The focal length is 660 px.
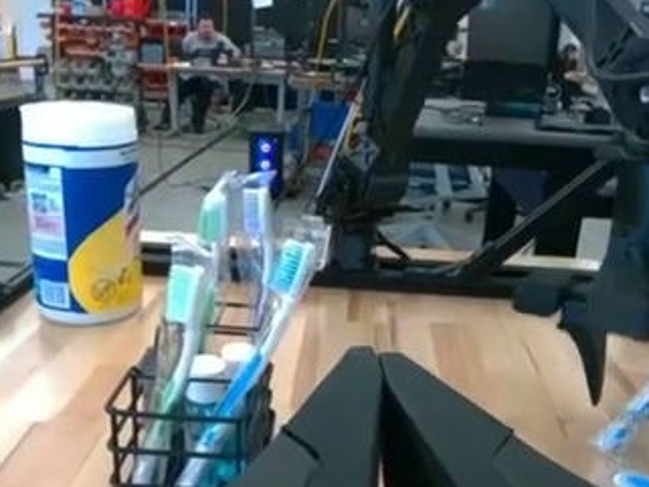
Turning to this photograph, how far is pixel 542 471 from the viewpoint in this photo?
0.065m

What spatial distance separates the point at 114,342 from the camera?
20.20 inches

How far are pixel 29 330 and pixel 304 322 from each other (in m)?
0.226

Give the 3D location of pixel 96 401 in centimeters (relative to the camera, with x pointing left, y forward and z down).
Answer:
(15.6, 44.0, 10.7)

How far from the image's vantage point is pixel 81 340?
0.513 meters

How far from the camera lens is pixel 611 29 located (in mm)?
436

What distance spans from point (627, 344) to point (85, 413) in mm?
429

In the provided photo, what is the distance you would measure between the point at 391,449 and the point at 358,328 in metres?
0.470

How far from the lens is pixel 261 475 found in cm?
6.4

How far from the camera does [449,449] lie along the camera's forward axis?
0.231 ft

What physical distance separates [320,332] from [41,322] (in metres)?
0.232

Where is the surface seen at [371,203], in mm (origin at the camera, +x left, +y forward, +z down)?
(-49, 694, -42)

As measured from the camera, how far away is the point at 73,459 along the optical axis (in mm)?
385

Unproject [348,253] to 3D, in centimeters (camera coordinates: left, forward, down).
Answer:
(-2.5, 68.4, 1.1)

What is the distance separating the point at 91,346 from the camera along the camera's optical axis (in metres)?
0.507

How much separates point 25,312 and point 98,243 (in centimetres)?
9.2

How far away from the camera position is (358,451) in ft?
0.227
